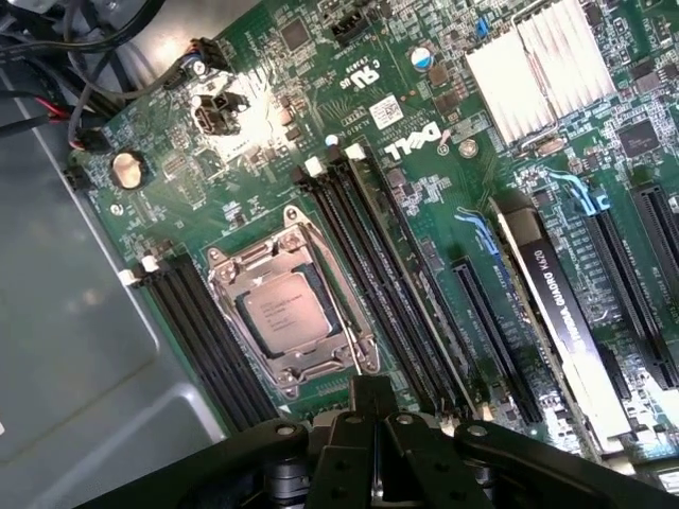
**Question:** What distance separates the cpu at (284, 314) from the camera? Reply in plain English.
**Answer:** It's 0.232 meters away.

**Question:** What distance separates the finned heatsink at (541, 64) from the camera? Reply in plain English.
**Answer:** It's 0.166 meters away.

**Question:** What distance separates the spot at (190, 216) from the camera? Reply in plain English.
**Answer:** It's 0.243 meters away.

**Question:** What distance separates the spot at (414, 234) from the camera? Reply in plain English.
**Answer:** It's 0.209 meters away.

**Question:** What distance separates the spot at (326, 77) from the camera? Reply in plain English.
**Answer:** It's 0.200 meters away.

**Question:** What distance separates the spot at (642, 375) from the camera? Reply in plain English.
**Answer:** It's 0.196 meters away.

